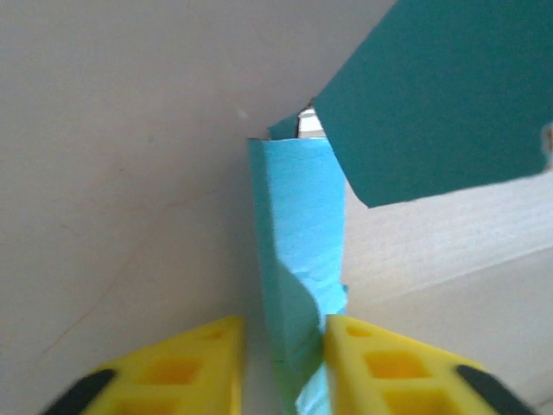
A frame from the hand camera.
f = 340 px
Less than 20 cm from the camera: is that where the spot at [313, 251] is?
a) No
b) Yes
b)
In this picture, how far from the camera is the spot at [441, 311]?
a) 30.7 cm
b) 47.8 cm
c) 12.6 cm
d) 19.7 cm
c)
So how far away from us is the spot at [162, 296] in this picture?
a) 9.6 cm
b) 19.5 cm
a)
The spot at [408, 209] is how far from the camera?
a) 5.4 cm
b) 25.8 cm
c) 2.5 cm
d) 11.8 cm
d)
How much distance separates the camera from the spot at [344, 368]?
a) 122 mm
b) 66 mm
b)
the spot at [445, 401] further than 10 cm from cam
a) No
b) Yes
a)
